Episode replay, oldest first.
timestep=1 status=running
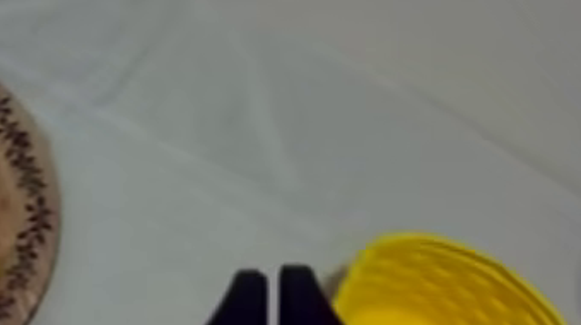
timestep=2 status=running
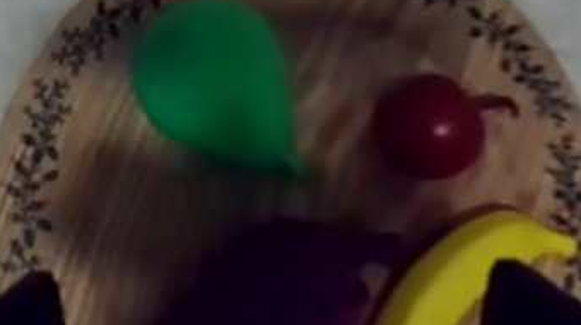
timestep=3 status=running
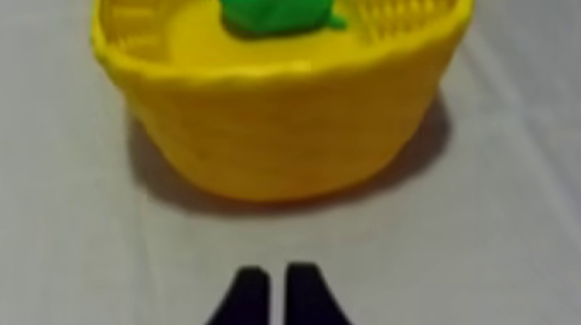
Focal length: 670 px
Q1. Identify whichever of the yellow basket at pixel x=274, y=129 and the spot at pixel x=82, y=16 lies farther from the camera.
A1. The spot at pixel x=82, y=16.

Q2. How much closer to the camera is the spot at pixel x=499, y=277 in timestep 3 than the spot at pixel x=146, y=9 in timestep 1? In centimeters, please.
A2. 27.8 cm.

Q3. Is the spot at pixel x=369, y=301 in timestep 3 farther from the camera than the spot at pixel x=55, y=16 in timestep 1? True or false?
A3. False.

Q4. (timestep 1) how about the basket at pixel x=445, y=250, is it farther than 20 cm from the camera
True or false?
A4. True.

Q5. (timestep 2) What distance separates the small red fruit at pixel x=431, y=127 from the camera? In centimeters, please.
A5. 27.8 cm.

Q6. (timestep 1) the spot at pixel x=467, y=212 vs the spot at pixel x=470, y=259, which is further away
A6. The spot at pixel x=467, y=212.

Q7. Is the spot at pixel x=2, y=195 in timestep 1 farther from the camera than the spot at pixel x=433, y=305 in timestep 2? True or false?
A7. True.

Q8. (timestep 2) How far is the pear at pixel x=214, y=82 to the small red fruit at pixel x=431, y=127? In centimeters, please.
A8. 9.3 cm.

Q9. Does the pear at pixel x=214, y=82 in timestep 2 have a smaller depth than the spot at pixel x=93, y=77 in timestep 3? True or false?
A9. True.

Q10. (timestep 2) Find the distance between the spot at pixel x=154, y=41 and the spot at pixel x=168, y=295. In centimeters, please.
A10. 11.4 cm.

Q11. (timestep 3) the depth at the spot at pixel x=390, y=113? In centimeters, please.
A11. 30.4 cm.

